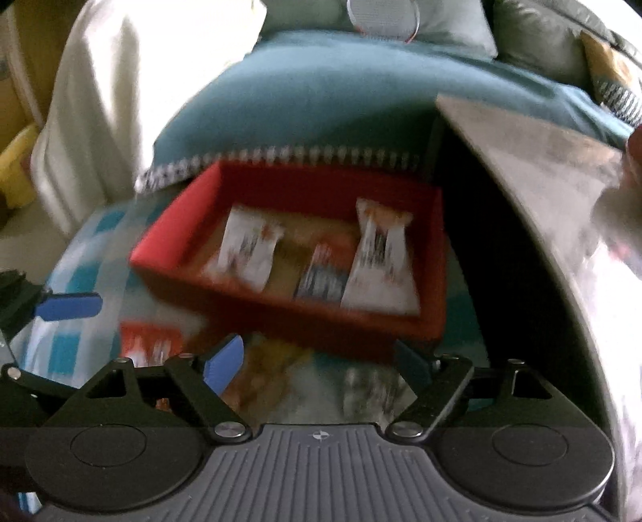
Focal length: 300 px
Input: What's farther from the viewpoint: point 207,332 or point 192,378? Reply in plain English.
Output: It's point 207,332.
Input: Which of these is closer to the viewer: point 238,19 or point 538,192? Reply in plain English.
Output: Point 538,192 is closer to the camera.
Input: Which is the more distant of point 283,374 and point 439,189? Reply in plain English.
Output: Point 439,189 is deeper.
Input: What's the depth to point 330,115? I need it in m. Reply in plain English.
Output: Around 0.325 meters.
Input: How far are point 330,115 and point 439,189 from each other? I need it in m. Reply in plain English.
Output: Close to 0.154 meters.
